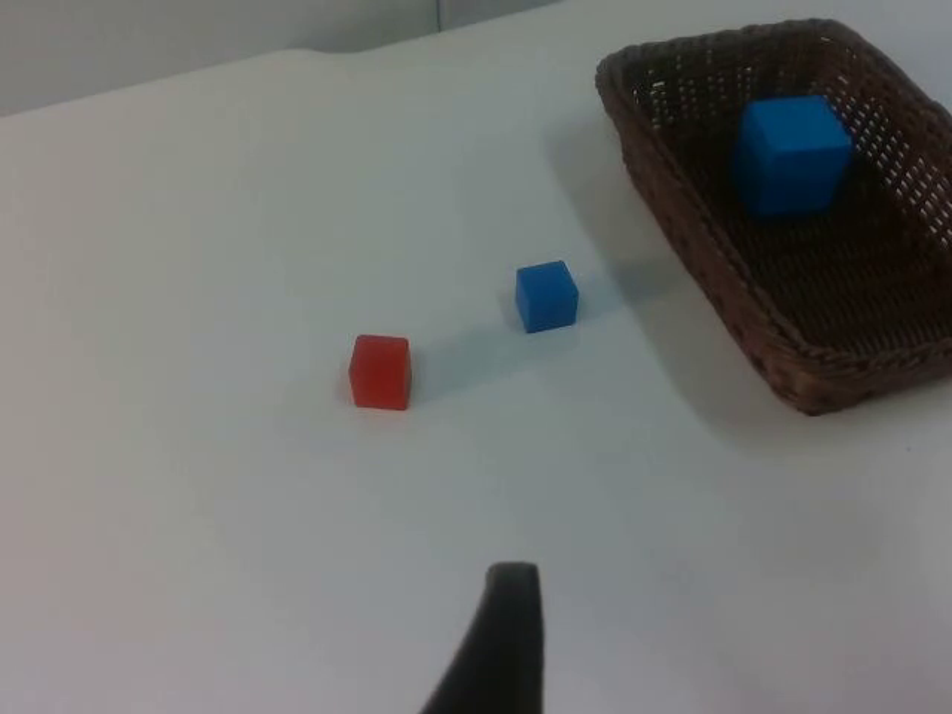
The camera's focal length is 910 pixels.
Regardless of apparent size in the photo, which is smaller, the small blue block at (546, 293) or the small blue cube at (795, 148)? the small blue block
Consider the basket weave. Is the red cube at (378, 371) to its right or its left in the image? left
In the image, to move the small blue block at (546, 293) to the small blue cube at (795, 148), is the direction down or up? up
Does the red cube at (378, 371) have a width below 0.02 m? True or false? false
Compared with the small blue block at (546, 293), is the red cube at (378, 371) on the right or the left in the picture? left
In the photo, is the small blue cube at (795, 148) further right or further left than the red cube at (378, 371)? right
